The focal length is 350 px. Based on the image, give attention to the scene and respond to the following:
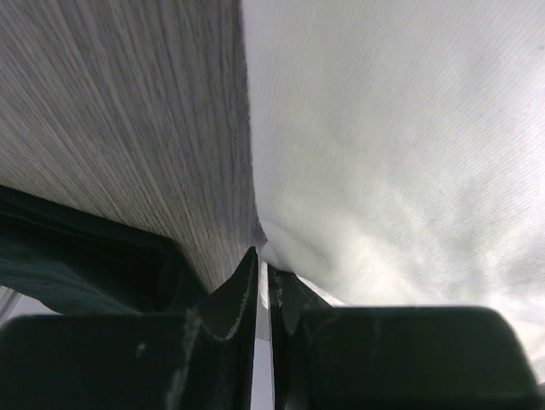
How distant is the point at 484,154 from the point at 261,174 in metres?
0.053

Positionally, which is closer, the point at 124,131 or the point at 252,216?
the point at 124,131

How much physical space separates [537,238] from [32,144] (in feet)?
0.528

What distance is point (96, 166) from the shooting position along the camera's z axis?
0.129 m

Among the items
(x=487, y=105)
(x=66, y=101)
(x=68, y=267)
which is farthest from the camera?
(x=68, y=267)

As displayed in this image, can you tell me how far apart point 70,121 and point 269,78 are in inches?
2.87

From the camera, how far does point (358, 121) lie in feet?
0.233

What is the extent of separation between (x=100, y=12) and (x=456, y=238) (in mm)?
96

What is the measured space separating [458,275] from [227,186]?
77 millimetres

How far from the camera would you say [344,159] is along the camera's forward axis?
0.081 meters

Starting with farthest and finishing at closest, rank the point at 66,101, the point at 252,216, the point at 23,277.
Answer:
1. the point at 23,277
2. the point at 252,216
3. the point at 66,101

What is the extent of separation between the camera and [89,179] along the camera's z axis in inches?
5.60

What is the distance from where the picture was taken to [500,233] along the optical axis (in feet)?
0.275

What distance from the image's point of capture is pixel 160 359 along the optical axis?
0.031m

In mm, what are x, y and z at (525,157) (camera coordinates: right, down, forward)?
(49, -9, 67)

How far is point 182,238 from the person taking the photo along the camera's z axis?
173 millimetres

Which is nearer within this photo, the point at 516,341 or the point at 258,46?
the point at 516,341

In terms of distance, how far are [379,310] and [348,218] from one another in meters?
0.066

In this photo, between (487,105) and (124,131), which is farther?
(124,131)

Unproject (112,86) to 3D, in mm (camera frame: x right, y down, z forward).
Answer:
(-40, -29, 87)

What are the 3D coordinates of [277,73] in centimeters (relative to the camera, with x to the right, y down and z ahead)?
(0.1, -2.5, 6.7)

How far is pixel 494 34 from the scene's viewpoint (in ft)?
0.167

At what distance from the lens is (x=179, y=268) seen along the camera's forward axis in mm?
182
